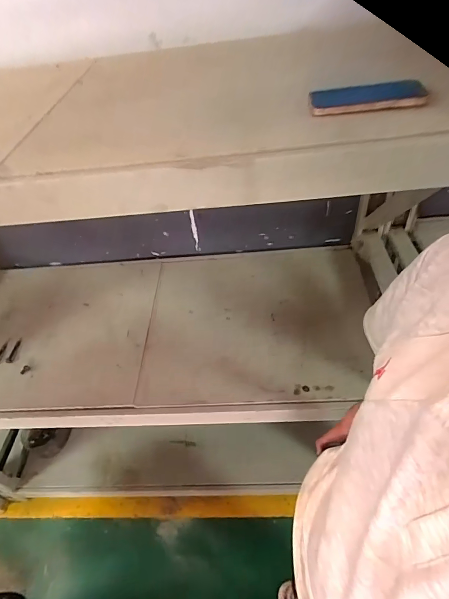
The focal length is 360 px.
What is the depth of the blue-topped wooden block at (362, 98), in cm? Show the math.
Endpoints: (310, 103), (428, 91)
True span ≈ 16.0 cm
Span in the image = √((428 − 310)² + (103 − 91)²) = 119 px
Distance from the camera = focal length × true span ÷ span in the image = 360 × 16.0 ÷ 119 = 48.4 cm
